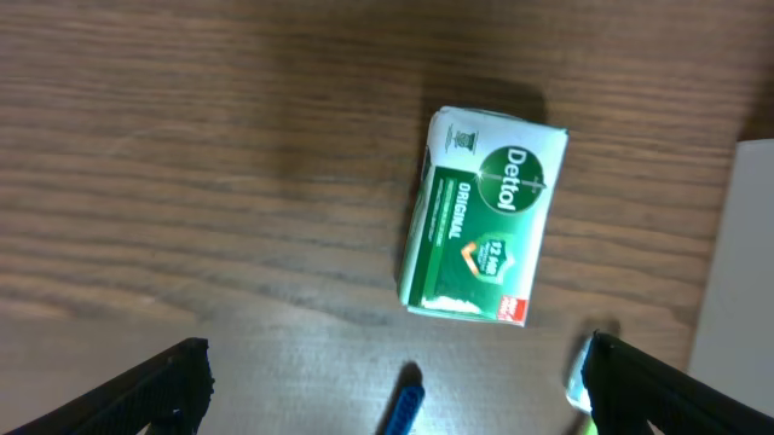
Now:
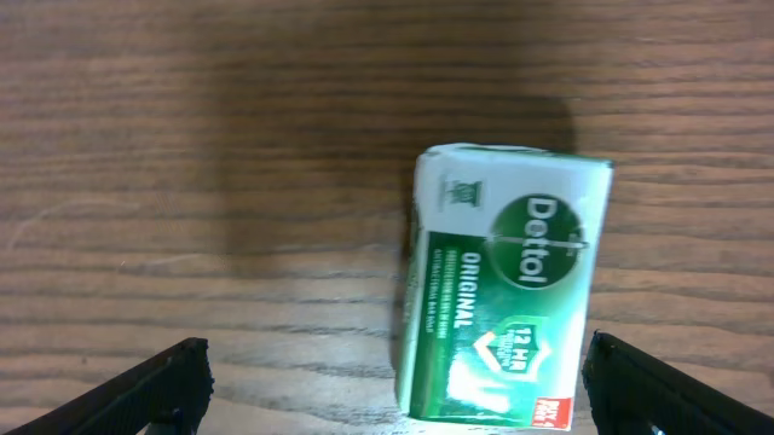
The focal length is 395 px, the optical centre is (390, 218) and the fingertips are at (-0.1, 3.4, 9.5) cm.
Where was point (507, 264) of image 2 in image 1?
[489, 194]
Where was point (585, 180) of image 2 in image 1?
[548, 140]
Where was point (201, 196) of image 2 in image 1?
[263, 132]
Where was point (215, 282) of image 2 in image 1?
[266, 200]
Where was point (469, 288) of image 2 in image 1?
[461, 209]
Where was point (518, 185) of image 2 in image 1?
[502, 138]
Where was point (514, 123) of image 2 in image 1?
[503, 101]
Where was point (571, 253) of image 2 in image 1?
[534, 190]
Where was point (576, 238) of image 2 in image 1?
[539, 180]
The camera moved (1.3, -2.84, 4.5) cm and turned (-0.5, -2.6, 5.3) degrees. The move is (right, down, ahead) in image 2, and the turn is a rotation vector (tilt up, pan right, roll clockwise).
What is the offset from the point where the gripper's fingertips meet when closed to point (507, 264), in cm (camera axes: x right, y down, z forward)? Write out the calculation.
Same point in image 1: (489, 194)
Lens distortion: small
Without the rotation = (489, 194) rotated by (0.5, 2.6, -5.3) degrees = (505, 180)
Parallax in y = 180 - 264 = -84 px
Pixels from centre = 180 - 218 = -38 px
Depth = (focal length · move down - pixels from centre · move ahead) / parallax = (395 · (-2.84) - (-38) · 4.5) / (-84) = (-1121.8 - (-171)) / (-84) = -950.8 / (-84) = 11.3 cm
Right of the camera = (x - centre x) · depth / focal length = (507 - 390) · 11.3 / 395 = 3.3 cm
Down from the camera = (y - centre y) · depth / focal length = (264 - 218) · 11.3 / 395 = 1.3 cm
From the fingertips = (right, down, depth) - fingertips = (3.3, 1.3, 11.3) - (-0.1, 3.4, 9.5) = (3.4, -2.1, 1.8) cm
Would closing now pinch that exact spot? no
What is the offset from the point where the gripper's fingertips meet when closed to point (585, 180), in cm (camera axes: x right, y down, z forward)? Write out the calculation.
Same point in image 1: (548, 140)
Lens distortion: small
Without the rotation = (548, 140) rotated by (0.5, 2.6, -5.3) degrees = (561, 119)
Parallax in y = 119 - 180 = -61 px
Pixels from centre = 119 - 218 = -99 px
Depth = (focal length · move down - pixels from centre · move ahead) / parallax = (395 · (-2.84) - (-99) · 4.5) / (-61) = (-1121.8 - (-445.5)) / (-61) = -676.3 / (-61) = 11.1 cm
Right of the camera = (x - centre x) · depth / focal length = (585 - 390) · 11.1 / 395 = 5.5 cm
Down from the camera = (y - centre y) · depth / focal length = (180 - 218) · 11.1 / 395 = -1.1 cm
From the fingertips = (right, down, depth) - fingertips = (5.5, -1.1, 11.1) - (-0.1, 3.4, 9.5) = (5.6, -4.5, 1.6) cm
Would closing now pinch that exact spot? no
